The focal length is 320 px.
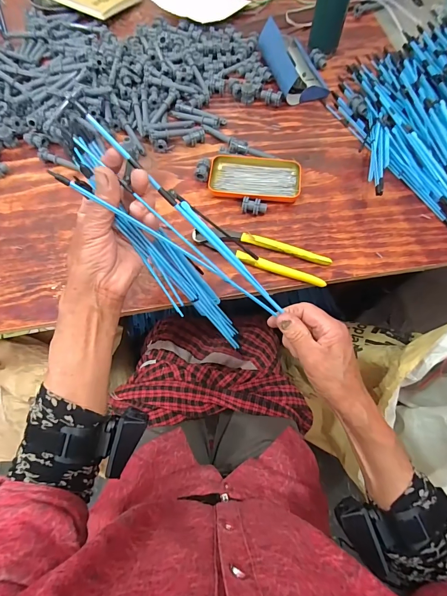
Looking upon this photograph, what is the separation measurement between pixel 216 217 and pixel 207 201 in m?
0.034

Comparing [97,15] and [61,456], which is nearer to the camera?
[61,456]

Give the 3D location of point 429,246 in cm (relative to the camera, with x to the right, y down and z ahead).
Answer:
(31.3, -7.8, 49.1)

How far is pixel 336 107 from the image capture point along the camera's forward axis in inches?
23.98

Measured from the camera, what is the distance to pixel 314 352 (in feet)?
1.123

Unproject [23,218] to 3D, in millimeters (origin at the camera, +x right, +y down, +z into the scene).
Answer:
(-323, -129, 521)

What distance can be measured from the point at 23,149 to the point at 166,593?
26.93 inches

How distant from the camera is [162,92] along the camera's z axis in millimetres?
601

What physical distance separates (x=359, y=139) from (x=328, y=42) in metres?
0.251

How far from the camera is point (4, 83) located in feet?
1.968

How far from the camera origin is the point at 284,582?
0.221 meters

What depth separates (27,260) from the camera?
491 millimetres

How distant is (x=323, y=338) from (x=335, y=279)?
154 millimetres

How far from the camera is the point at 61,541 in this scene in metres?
0.257

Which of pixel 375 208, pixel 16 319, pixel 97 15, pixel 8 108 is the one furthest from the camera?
pixel 97 15

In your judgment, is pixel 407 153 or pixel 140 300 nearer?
pixel 140 300

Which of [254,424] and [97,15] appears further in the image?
[97,15]

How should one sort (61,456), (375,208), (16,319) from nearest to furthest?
1. (61,456)
2. (16,319)
3. (375,208)

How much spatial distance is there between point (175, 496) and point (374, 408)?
29.5cm

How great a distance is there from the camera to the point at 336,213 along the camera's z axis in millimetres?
519

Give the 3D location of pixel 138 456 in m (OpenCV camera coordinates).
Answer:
(-0.144, 0.269, 0.549)

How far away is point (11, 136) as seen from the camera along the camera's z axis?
572 mm
